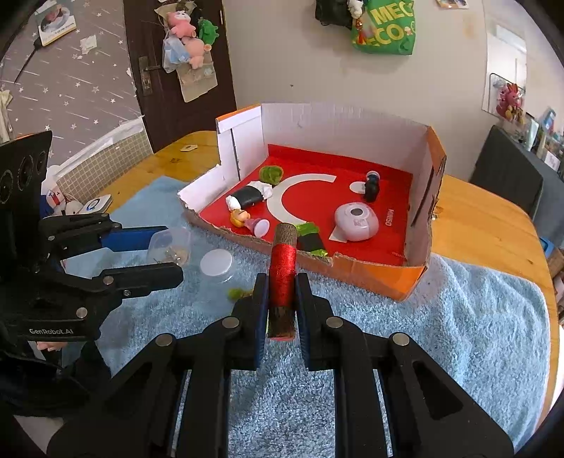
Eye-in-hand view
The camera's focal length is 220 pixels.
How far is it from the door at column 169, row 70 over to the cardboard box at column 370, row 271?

~1.44 m

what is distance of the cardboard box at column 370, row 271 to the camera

~0.15 m

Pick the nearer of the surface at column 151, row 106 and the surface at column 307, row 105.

The surface at column 307, row 105

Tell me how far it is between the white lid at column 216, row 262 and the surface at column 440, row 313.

~0.22 m

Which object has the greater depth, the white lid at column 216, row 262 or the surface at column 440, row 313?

The white lid at column 216, row 262

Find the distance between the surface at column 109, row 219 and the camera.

~0.14 m

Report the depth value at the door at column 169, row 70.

~0.94 m

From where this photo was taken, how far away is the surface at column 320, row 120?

~0.30 m

